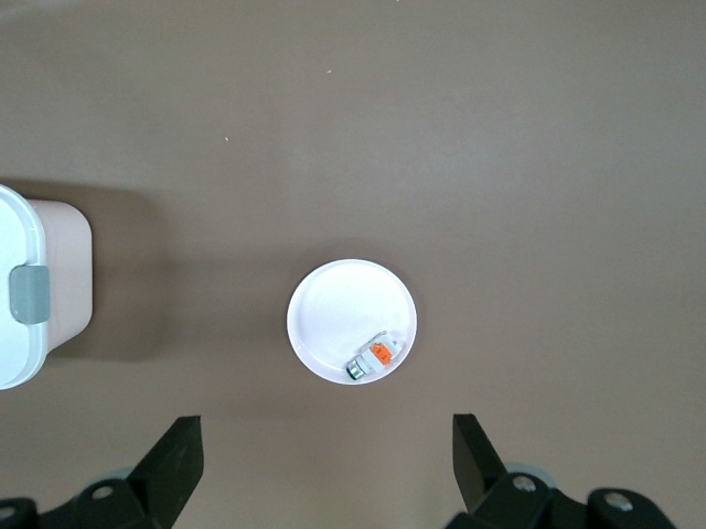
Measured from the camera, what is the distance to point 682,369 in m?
0.629

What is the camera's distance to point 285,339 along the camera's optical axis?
631 millimetres

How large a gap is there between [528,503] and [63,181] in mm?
699

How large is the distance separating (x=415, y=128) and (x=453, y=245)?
17.1cm

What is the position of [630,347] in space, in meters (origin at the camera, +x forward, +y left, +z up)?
(0.625, -0.407, -0.121)

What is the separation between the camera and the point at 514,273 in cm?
61.1

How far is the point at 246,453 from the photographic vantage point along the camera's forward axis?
2.166 ft

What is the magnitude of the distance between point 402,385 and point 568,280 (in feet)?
0.939

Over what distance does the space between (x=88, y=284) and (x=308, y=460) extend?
0.416 metres

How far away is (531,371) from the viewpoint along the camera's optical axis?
2.077 ft

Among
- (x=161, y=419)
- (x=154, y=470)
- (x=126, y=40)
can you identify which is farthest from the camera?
(x=161, y=419)

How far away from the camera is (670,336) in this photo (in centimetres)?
62.2

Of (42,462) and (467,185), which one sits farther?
(42,462)

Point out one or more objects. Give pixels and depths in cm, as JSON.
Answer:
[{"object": "plate", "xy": [332, 309], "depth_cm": 62.0}]

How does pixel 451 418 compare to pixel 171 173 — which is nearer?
pixel 171 173

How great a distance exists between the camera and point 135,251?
0.614 metres

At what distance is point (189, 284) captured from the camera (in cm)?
62.1

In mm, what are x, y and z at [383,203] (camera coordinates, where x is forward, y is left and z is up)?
(599, -39, 88)
